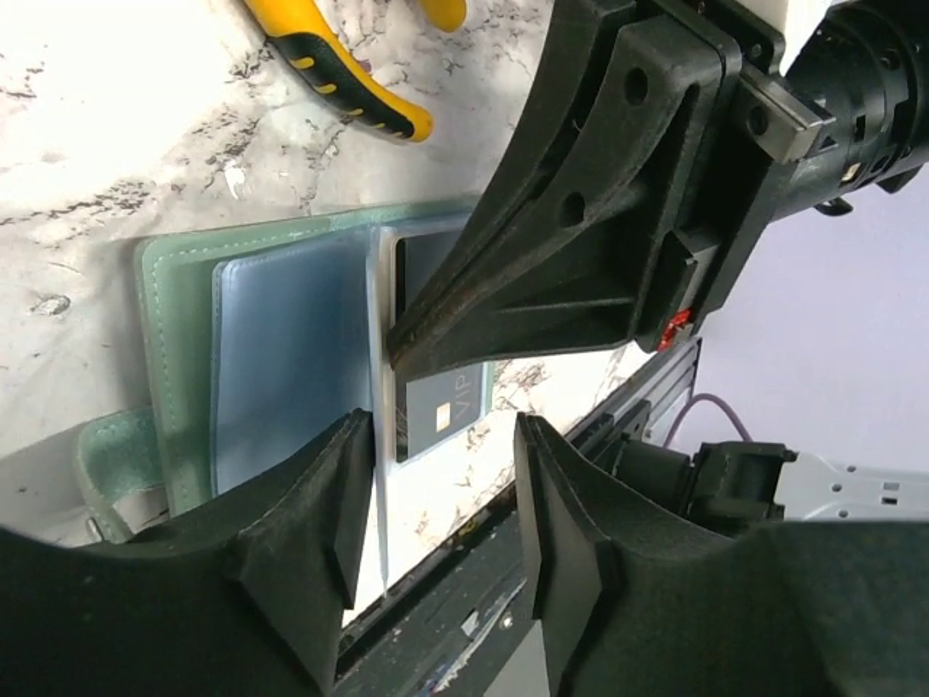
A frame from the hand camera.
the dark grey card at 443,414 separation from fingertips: 9 cm
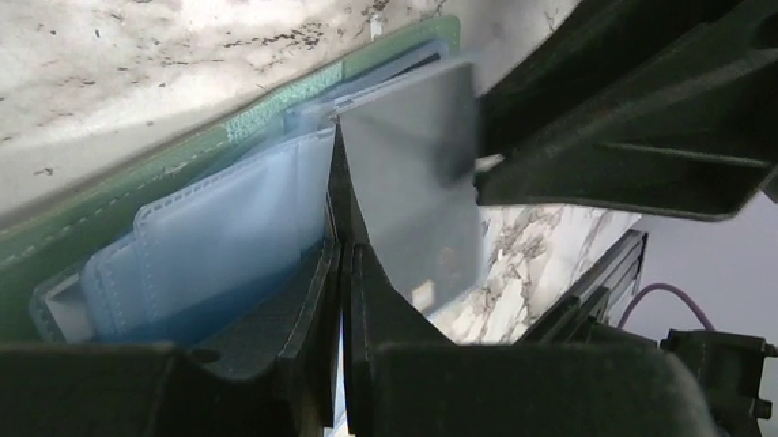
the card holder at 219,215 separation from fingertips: 4 cm
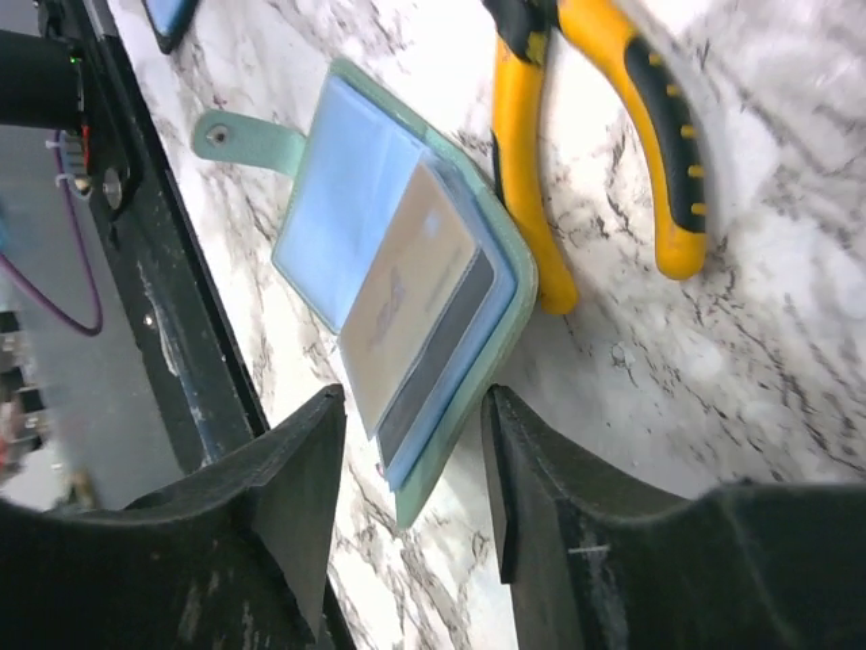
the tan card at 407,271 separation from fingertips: 5 cm
